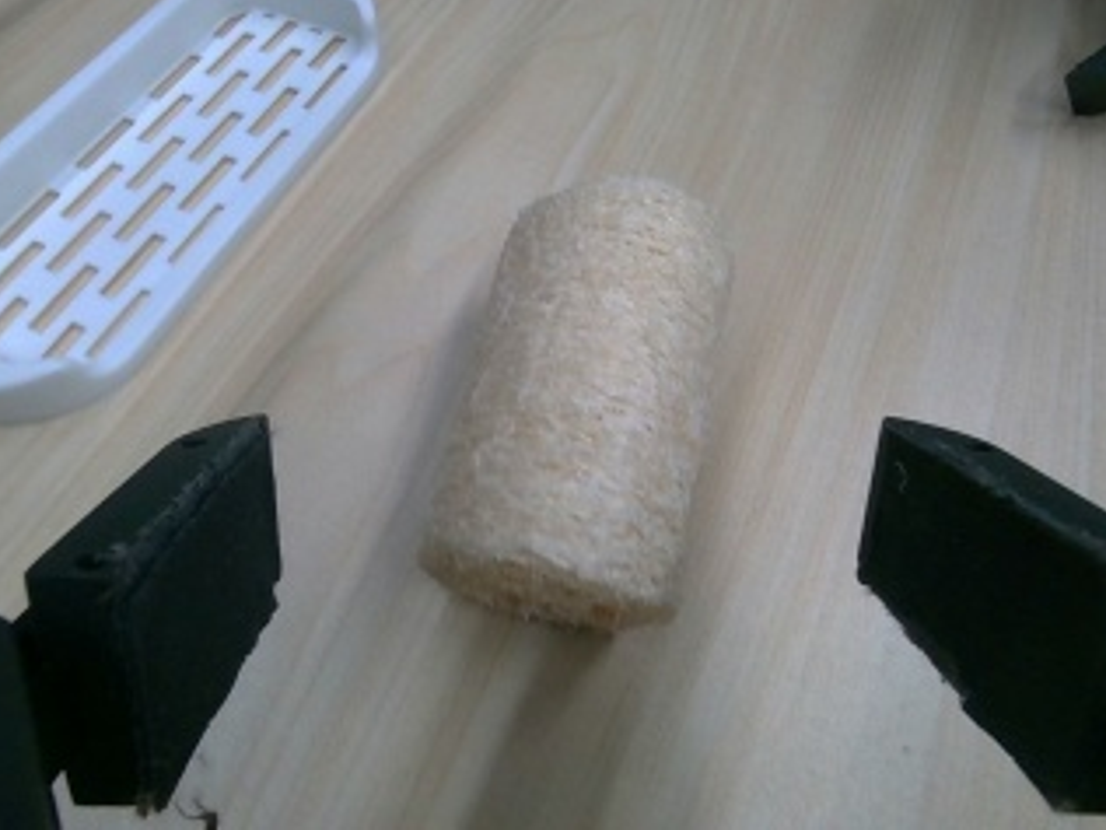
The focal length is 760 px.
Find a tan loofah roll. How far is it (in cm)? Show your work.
Pixel: (579, 425)
Edge pixels: (477, 377), (704, 421)
Size in the image = √((704 − 477)² + (421 − 377)²) = 231 px
True size ≈ 4.1 cm
Distance = focal length × true size ÷ size in the image = 760 × 4.1 ÷ 231 = 13.5 cm
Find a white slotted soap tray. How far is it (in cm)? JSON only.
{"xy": [47, 264], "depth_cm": 19.6}
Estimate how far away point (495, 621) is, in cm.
15.4
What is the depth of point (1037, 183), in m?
0.216
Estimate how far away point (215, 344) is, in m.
0.186
